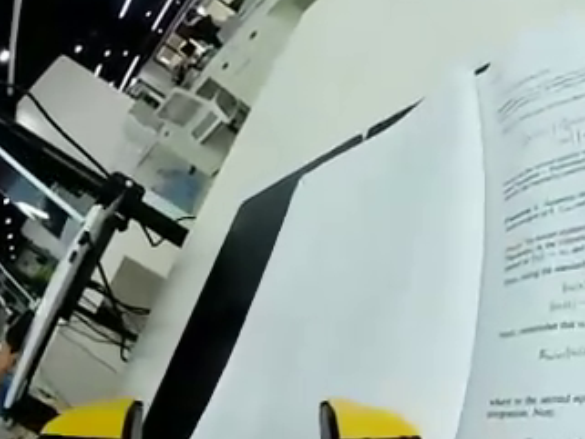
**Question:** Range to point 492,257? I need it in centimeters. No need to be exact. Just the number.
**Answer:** 14

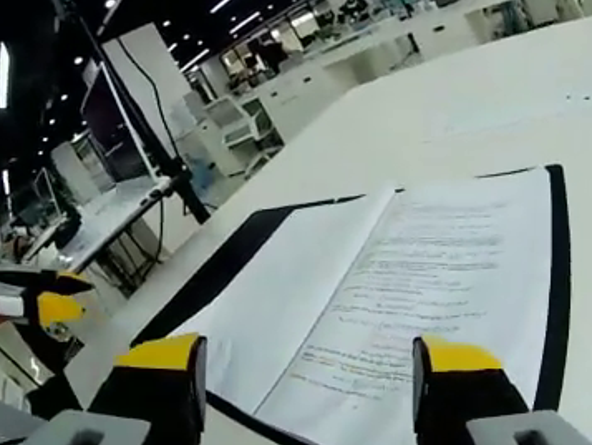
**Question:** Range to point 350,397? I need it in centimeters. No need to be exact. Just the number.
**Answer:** 21

